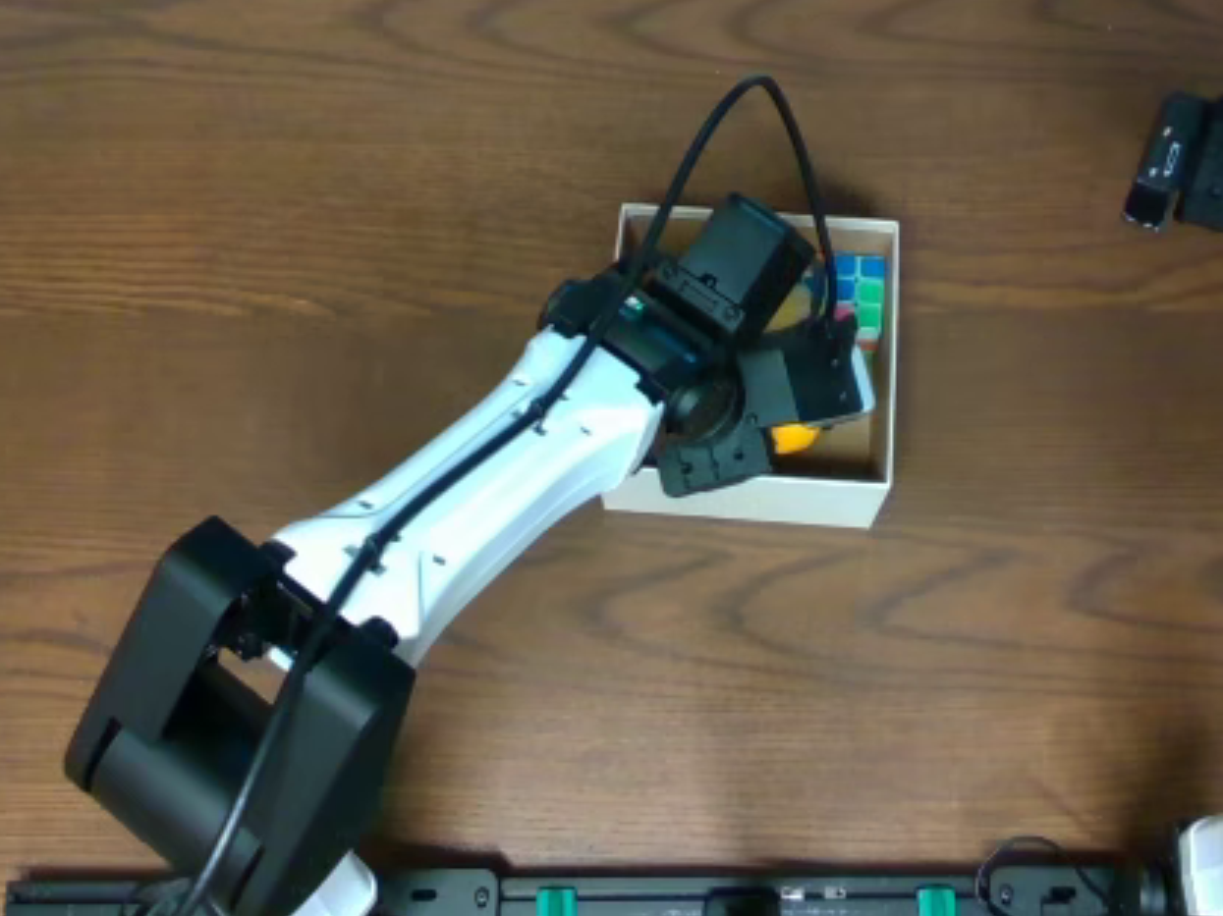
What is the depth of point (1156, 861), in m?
0.721
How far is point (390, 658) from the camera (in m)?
0.436
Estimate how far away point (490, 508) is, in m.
0.498
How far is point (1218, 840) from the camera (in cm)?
65.3
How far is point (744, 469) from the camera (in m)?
0.755
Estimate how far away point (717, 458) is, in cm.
76.0
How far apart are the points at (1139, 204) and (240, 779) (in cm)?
50.1
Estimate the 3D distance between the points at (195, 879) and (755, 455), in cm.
38.7
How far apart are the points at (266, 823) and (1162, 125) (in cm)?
52.8
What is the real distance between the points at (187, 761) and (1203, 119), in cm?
55.3
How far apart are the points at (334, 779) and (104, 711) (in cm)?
9.2
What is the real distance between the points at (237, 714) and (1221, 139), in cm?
51.7
